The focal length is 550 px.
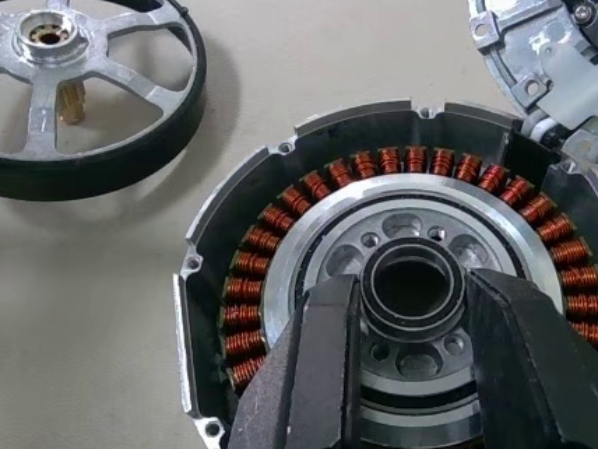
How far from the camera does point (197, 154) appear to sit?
0.579 feet

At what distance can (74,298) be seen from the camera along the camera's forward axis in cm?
15.5

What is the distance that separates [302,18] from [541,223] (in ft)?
0.428

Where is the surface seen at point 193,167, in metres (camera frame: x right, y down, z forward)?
(-0.032, -0.018, 0.174)

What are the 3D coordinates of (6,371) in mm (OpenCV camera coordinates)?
(-75, 38, 146)

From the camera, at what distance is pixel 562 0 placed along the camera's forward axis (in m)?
0.114

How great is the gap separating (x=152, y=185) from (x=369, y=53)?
0.086m

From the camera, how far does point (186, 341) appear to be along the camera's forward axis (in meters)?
0.098

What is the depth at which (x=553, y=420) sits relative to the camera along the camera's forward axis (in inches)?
2.33

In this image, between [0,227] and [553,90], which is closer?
[553,90]

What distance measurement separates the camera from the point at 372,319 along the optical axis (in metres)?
0.100

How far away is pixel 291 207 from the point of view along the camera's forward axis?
115 mm

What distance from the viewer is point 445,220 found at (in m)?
0.106

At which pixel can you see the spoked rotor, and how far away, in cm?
(48, 70), 15.2 cm

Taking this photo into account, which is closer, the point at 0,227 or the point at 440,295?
the point at 440,295

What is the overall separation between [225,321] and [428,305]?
1.51 inches

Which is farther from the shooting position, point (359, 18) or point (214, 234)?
point (359, 18)

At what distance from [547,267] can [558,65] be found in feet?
0.147
